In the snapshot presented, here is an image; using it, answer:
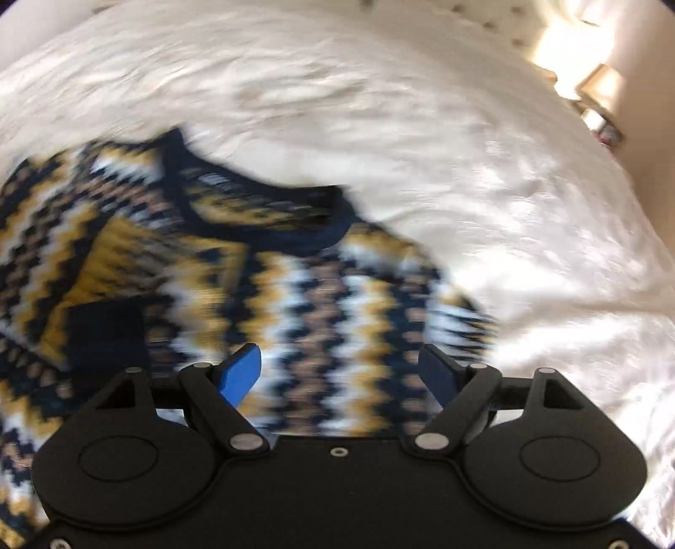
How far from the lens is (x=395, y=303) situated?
0.226 metres

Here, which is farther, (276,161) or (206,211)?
(276,161)

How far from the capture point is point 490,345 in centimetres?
23.1

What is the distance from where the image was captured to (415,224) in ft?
0.924

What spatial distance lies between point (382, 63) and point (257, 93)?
1.066ft

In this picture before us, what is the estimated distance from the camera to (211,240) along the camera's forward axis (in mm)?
211

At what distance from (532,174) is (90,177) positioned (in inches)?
23.62

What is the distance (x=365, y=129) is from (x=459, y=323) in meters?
0.246

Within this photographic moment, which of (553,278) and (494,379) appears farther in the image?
(553,278)

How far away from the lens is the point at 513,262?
0.296 meters

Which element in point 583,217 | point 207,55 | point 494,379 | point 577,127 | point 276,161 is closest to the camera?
point 494,379

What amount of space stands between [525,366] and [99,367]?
31.9 centimetres

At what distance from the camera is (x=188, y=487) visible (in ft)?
0.131

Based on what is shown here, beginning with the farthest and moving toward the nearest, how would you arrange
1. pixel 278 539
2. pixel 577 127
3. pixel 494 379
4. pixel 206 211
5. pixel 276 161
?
pixel 577 127
pixel 276 161
pixel 206 211
pixel 494 379
pixel 278 539

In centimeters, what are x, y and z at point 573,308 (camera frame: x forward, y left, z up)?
(28.6, -26.5, -3.8)

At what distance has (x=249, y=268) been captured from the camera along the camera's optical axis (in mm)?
206

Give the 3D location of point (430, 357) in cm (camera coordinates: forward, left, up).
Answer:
(11.9, -3.6, -3.3)

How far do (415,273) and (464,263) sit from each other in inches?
2.56

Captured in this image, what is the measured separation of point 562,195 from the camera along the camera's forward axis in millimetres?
442

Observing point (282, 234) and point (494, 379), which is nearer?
point (494, 379)

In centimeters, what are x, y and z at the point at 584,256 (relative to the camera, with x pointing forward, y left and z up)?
(35.9, -35.9, 2.8)

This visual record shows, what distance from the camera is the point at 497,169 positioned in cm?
40.1

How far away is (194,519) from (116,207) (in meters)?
0.242
